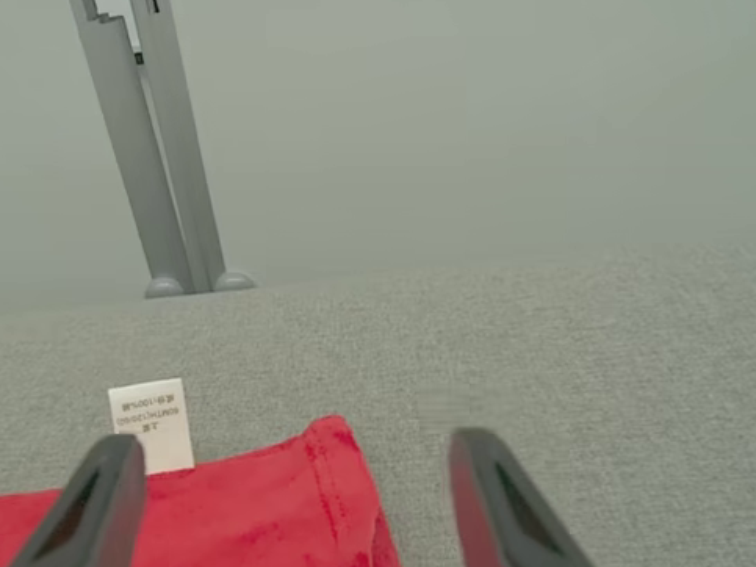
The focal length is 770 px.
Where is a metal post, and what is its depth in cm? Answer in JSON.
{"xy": [135, 118], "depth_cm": 65.9}
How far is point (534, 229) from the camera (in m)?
0.67
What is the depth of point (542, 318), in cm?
34.5
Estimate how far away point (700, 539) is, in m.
0.23
